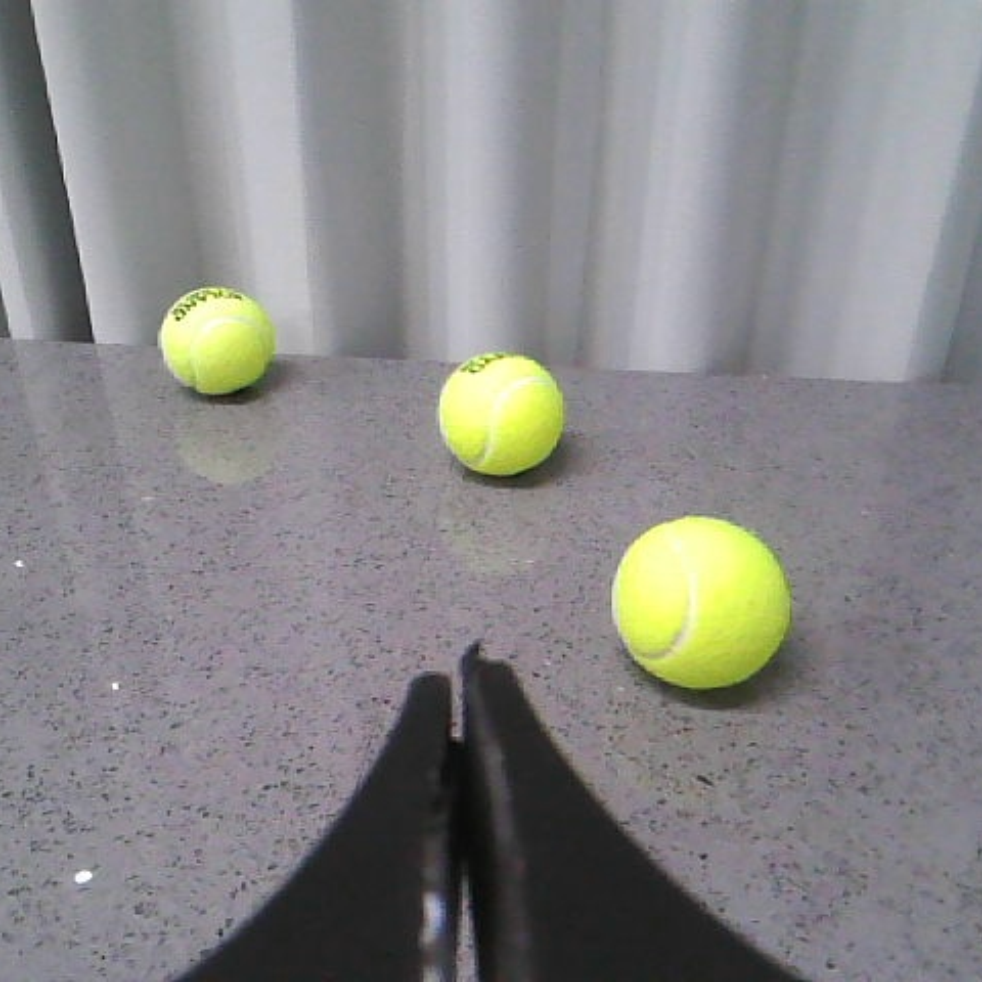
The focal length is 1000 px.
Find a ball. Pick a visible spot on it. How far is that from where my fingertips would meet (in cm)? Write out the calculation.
Where the fingertips would meet: at (465, 742), depth ≈ 11.7 cm
Ball: at (700, 588), depth ≈ 36.6 cm
Forward = object depth − fingertip depth = 36.6 − 11.7 = 24.9 cm
Right of the fingertips ≈ 8.7 cm
Down from the fingertips ≈ 1.1 cm
Straight-line distance = √(forward² + right² + down²) = √(24.9² + 8.7² + 1.1²) = 26.4 cm
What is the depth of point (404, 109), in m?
0.64
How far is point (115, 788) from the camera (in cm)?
35.2
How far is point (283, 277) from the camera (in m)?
0.68
